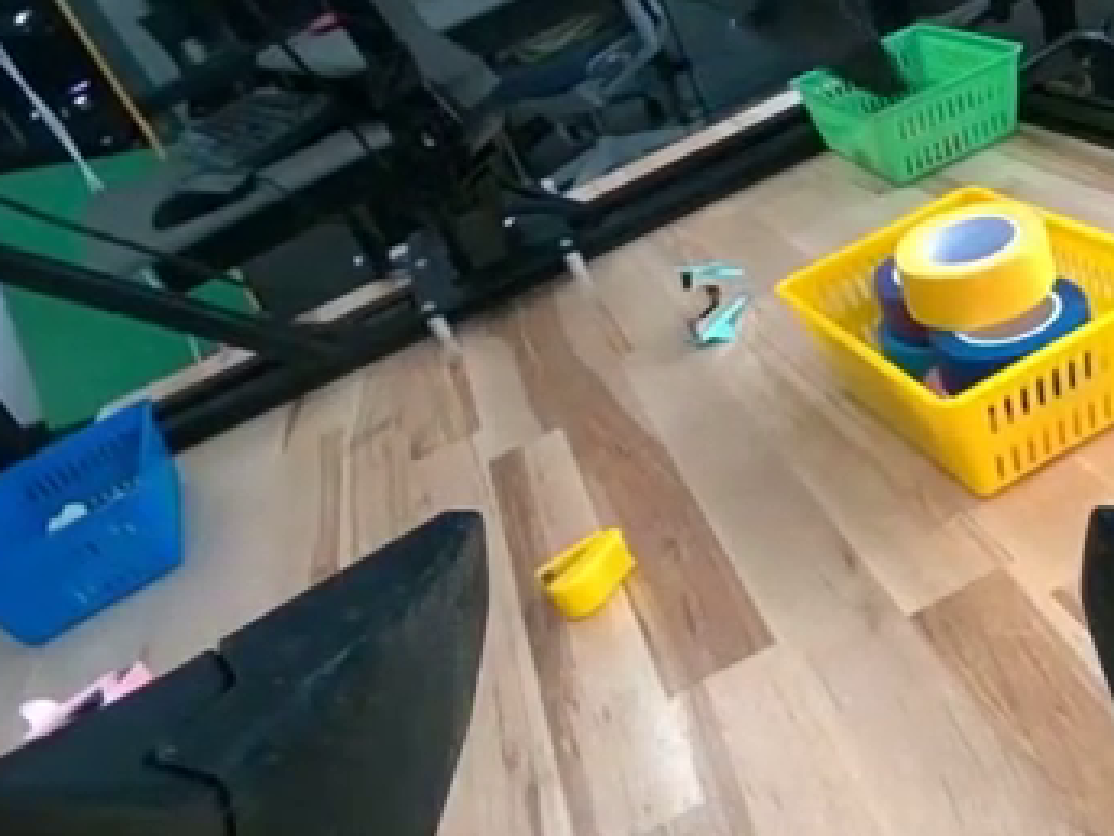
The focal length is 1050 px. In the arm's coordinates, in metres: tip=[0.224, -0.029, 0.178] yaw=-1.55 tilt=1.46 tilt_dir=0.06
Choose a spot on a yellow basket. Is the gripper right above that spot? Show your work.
Yellow basket: at (1024, 371)
Going straight down, the gripper lands: below the picture
Error right in the picture ≈ 0.059 m
Error up in the picture ≈ 0.242 m
Picture right, in the arm's axes = (cos(yaw), sin(yaw)) = (cos(-1.55), sin(-1.55)) = (0.021, -1.000)
Picture up, in the arm's axes = (-sin(yaw), cos(yaw)) = (1.000, 0.021)
Move = error right · picture right + error up · picture up = 0.059 · (0.021, -1.000) + 0.242 · (1.000, 0.021) = (0.243, -0.054) m
Target = tip + move = (0.224, -0.029) + (0.243, -0.054) = (0.467, -0.083) m
Length of the move = √(0.243² + (-0.054)²) = 0.249 m
Lined up (within 0.02 m)? 0.249 ≥ 0.02, so no
